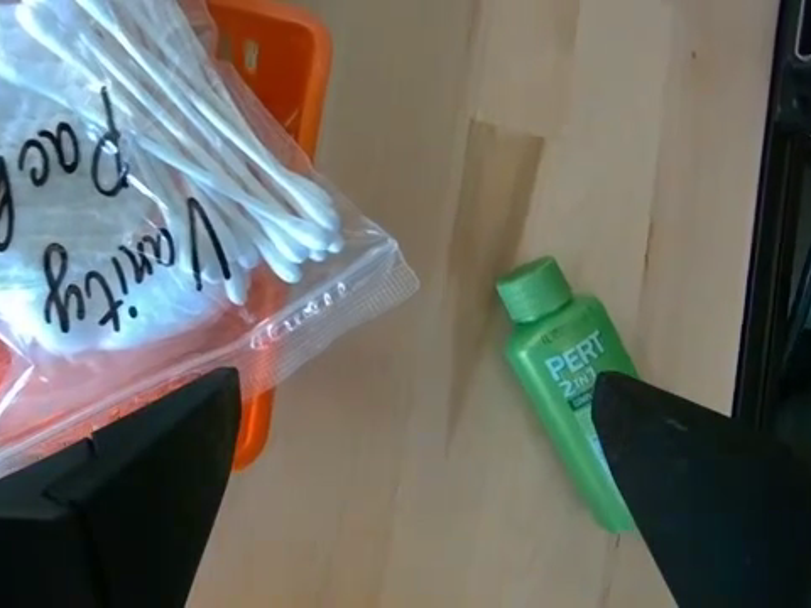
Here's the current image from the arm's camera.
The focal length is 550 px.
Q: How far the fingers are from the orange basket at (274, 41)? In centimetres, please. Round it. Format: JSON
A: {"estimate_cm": 10}
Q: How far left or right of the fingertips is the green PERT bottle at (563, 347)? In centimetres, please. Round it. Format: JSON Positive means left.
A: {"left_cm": -6}
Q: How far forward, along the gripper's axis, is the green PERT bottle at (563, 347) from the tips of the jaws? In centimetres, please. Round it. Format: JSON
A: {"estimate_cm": 8}
